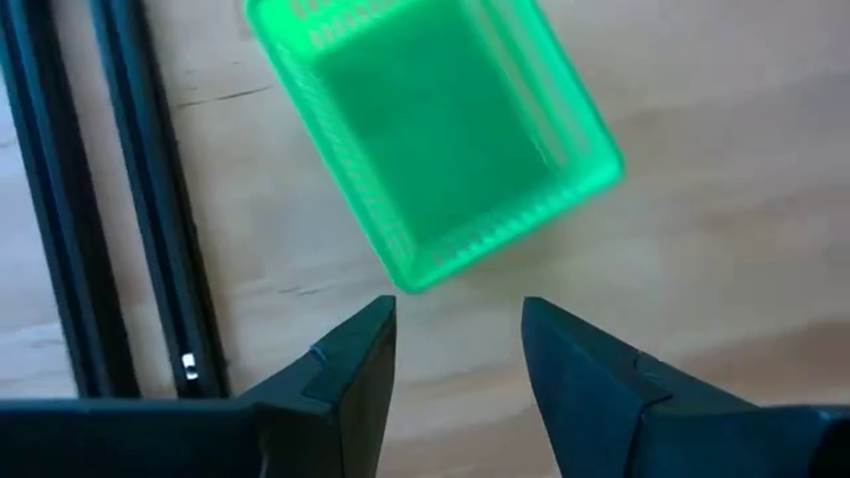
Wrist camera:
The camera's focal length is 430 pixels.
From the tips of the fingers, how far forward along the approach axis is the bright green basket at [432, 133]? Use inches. 5.9 inches.
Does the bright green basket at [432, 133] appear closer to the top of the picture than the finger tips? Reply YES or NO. YES.
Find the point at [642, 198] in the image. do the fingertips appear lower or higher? Lower.
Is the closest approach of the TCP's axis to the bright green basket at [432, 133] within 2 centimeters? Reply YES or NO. NO.
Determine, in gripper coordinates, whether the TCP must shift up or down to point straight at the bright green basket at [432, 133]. Up.
